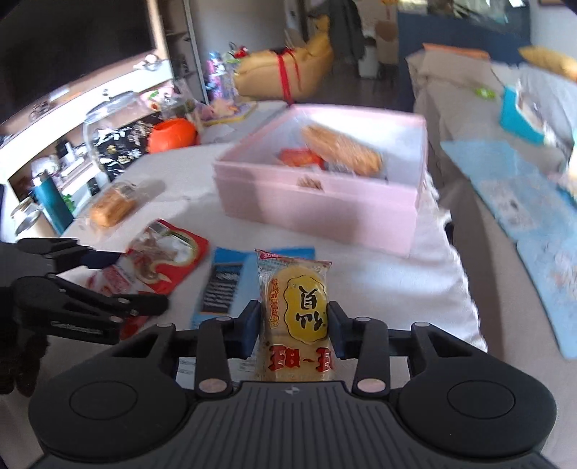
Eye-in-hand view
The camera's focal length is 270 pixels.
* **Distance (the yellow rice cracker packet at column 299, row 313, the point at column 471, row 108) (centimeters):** 109.8
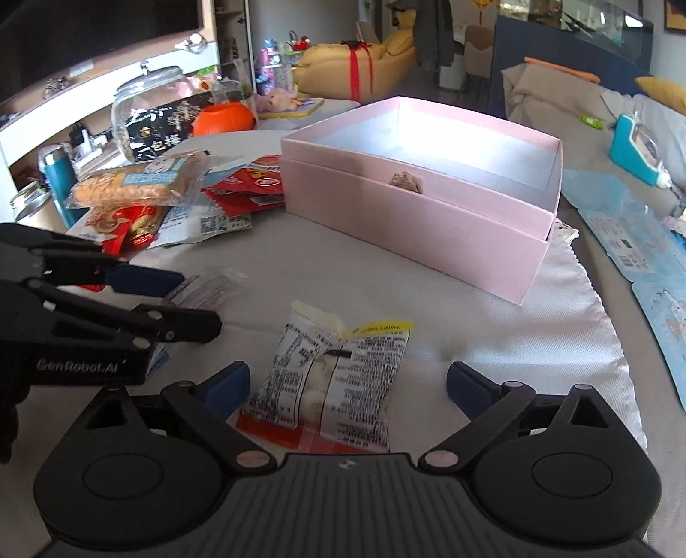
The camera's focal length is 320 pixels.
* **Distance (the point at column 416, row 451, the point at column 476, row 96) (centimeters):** 360.4
